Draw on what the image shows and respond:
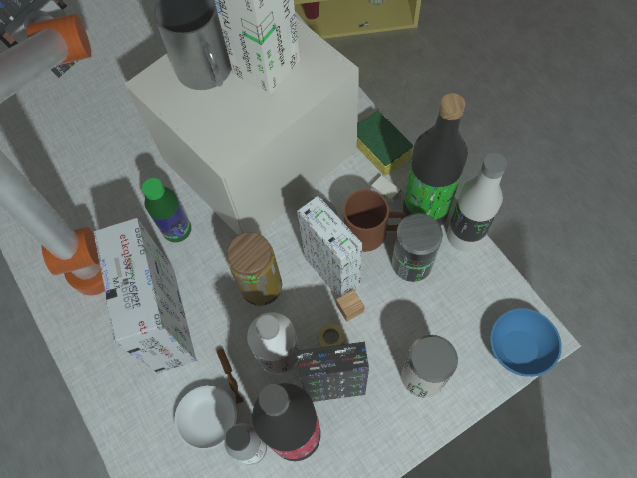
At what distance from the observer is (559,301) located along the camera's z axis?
67.93 inches

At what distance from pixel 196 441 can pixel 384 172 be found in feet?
1.728

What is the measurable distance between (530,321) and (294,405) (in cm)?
43.4

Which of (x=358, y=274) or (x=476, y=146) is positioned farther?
(x=476, y=146)

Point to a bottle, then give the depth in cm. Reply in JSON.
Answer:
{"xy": [287, 421], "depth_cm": 70.0}

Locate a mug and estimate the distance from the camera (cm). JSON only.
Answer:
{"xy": [194, 44], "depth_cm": 82.4}

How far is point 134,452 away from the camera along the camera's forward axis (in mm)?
920

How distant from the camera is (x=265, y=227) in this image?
105.5cm

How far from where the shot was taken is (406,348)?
96.6 centimetres

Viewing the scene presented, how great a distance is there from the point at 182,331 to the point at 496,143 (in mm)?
1327

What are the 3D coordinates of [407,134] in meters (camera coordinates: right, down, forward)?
(0.278, -0.325, 1.962)

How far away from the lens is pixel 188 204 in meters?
1.082

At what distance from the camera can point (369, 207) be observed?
103.3 centimetres

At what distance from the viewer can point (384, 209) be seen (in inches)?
39.20

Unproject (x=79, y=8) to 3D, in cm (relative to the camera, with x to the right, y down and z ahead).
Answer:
(-48.6, -46.8, 127.4)

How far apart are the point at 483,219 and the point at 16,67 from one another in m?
0.644

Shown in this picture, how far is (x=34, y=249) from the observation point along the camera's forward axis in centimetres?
106.0

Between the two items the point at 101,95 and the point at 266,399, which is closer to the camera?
the point at 266,399

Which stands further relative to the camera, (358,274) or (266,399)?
(358,274)

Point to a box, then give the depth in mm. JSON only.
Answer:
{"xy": [330, 247], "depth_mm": 845}
